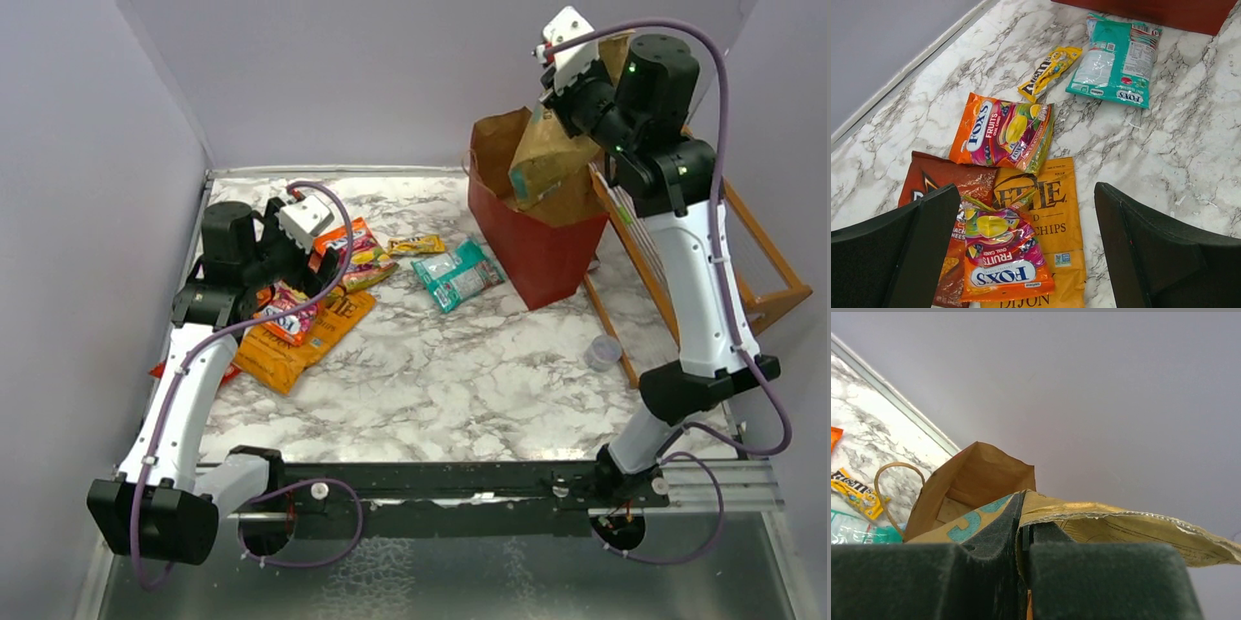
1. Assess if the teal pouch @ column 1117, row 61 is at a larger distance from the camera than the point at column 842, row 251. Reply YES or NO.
YES
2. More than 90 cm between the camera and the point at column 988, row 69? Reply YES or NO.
NO
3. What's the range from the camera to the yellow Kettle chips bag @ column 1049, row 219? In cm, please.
39.2
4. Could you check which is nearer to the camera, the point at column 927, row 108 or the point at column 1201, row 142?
point at column 1201, row 142
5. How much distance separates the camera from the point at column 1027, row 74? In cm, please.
47.9
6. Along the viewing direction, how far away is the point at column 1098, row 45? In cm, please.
41.6
